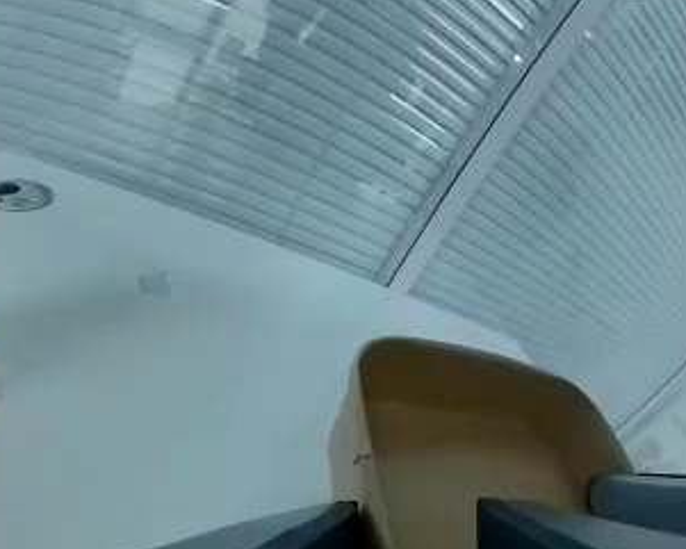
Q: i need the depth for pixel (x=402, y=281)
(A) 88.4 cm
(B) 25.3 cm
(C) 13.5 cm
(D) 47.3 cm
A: D
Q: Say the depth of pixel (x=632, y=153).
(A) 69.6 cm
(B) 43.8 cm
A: B
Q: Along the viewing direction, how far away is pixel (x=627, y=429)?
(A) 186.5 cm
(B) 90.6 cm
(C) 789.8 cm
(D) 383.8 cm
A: B
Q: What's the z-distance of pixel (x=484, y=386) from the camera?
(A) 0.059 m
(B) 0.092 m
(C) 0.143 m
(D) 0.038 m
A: C
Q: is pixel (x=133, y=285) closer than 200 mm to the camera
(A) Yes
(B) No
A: B
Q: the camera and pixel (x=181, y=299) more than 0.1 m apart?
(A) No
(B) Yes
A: B
